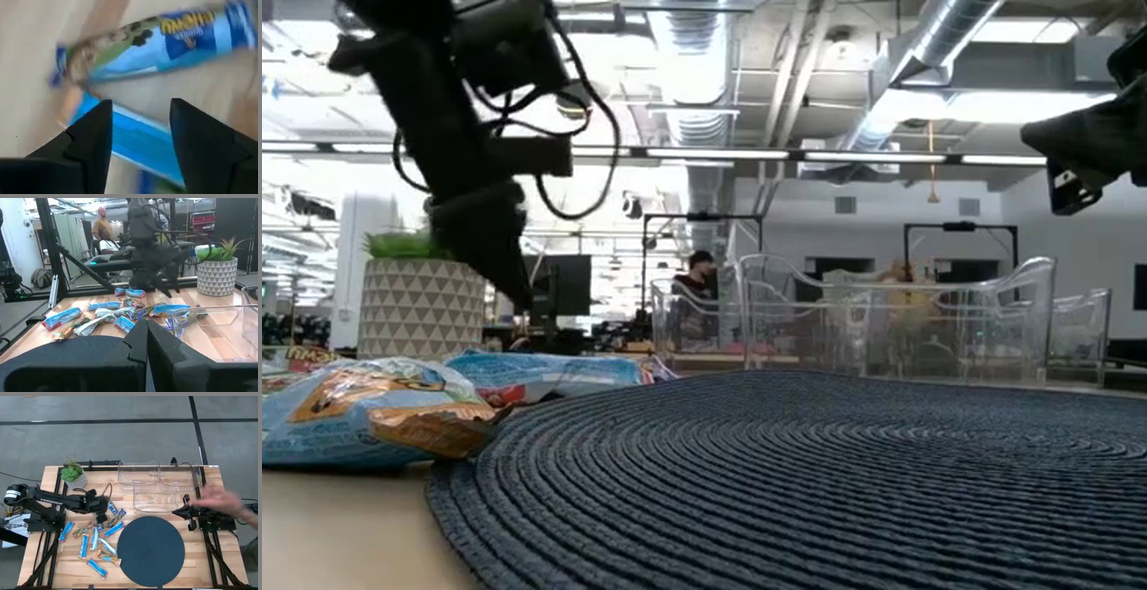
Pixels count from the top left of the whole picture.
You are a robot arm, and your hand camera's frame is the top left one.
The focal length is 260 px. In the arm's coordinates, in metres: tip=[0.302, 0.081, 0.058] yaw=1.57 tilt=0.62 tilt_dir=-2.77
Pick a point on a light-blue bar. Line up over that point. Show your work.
Light-blue bar: pixel (138, 147)
Spot straight below the gripper: (160, 116)
Offset right in the image ≈ -0.011 m
Offset up in the image ≈ -0.019 m
Image right, in the arm's axes = (cos(yaw), sin(yaw)) = (cos(1.57), sin(1.57)) = (0.001, 1.000)
Image up, in the arm's axes = (-sin(yaw), cos(yaw)) = (-1.000, 0.001)
Move = offset right * image right + offset up * image up = -0.011 * (0.001, 1.000) + (-0.019) * (-1.000, 0.001) = (0.019, -0.011) m
New position = tip + move = (0.302, 0.081) + (0.019, -0.011) = (0.321, 0.070) m
Length of the move = sqrt(0.019^2 + (-0.011)^2) = 0.022 m
Already lined up (within 0.02 m)? 0.022 >= 0.02, so no
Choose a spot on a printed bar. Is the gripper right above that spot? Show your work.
Printed bar: pixel (157, 44)
Spot straight below the gripper: (160, 116)
Offset right in the image ≈ 0.003 m
Offset up in the image ≈ 0.041 m
Image right, in the arm's axes = (cos(yaw), sin(yaw)) = (cos(1.57), sin(1.57)) = (0.001, 1.000)
Image up, in the arm's axes = (-sin(yaw), cos(yaw)) = (-1.000, 0.001)
Move = offset right * image right + offset up * image up = 0.003 * (0.001, 1.000) + 0.041 * (-1.000, 0.001) = (-0.041, 0.003) m
New position = tip + move = (0.302, 0.081) + (-0.041, 0.003) = (0.261, 0.084) m
Length of the move = sqrt((-0.041)^2 + 0.003^2) = 0.041 m
Lined up (within 0.02 m)? 0.041 >= 0.02, so no
